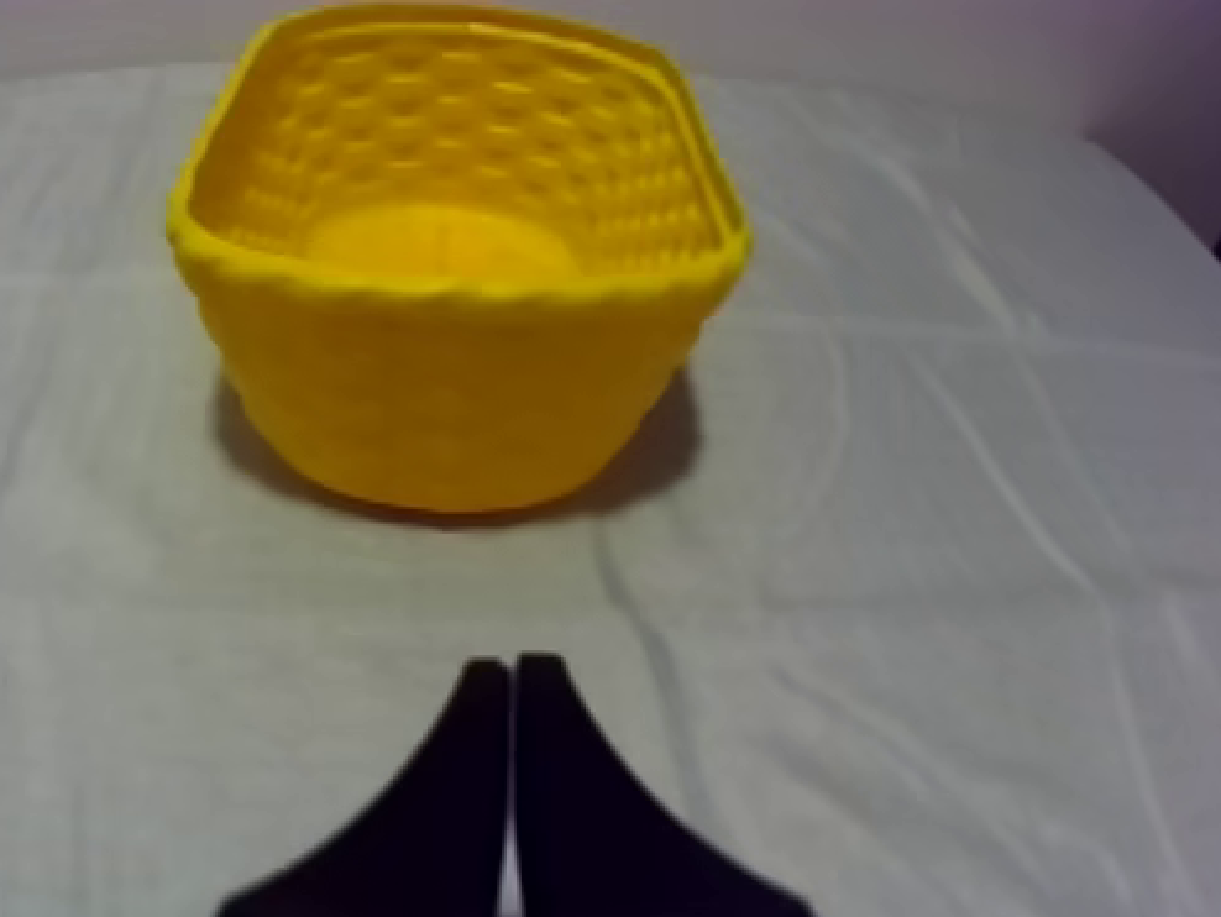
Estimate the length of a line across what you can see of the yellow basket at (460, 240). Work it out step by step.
Physical span ~ 16.9 cm
Opposite edges: (176, 259), (745, 259)
Span in the image = 745 - 176 = 569 px
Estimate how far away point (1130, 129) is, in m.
0.73
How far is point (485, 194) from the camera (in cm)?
46.1
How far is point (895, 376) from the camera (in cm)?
43.5
